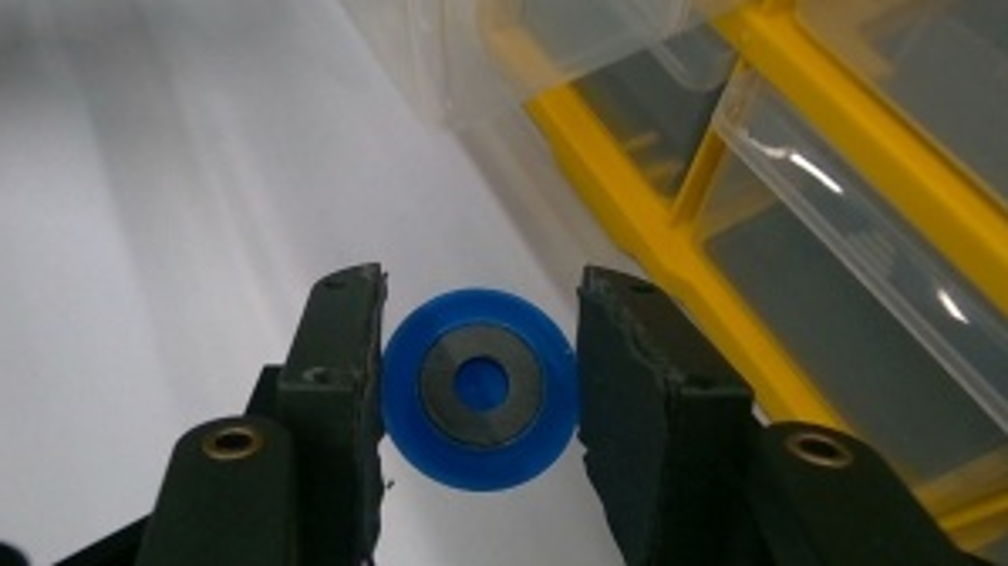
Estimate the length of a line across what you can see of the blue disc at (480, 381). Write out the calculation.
Actual span ≈ 2.3 cm
Opposite edges: (480, 291), (480, 490)
Apparent span = 490 - 291 = 199 px
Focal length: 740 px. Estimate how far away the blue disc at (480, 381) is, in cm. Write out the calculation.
Distance = focal length · actual span / apparent span = 740 · 2.3 / 199 = 8.6 cm
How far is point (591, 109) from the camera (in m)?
0.29
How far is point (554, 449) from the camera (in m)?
0.09
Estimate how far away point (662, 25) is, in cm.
17.9
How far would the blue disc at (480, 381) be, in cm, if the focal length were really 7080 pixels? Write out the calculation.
Distance = focal length · actual span / apparent span = 7080 · 2.3 / 199 = 81.8 cm
